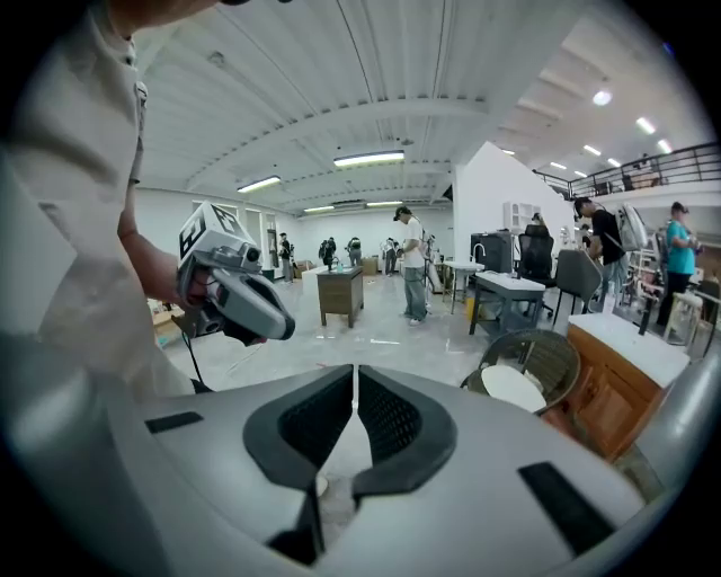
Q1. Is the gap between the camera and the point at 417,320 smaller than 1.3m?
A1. No

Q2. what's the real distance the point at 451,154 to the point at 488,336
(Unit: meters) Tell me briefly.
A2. Around 3.44m, point to point.

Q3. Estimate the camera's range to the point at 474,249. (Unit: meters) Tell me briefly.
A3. I'd estimate 2.67m.

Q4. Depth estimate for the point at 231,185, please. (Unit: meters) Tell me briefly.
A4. Its depth is about 3.34m.

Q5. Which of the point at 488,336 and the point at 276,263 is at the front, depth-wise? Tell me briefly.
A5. The point at 488,336 is closest.

